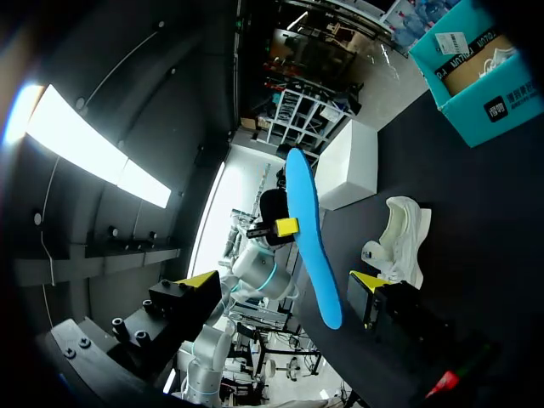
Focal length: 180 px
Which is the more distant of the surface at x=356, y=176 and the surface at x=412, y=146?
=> the surface at x=356, y=176
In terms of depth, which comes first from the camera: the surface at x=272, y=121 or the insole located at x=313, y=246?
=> the insole located at x=313, y=246
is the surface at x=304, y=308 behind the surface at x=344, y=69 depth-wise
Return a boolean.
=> false
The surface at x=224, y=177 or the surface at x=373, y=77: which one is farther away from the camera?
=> the surface at x=224, y=177
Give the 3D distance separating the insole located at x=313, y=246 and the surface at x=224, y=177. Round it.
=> 5.2 m
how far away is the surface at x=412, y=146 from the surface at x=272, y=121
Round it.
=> 4.1 m
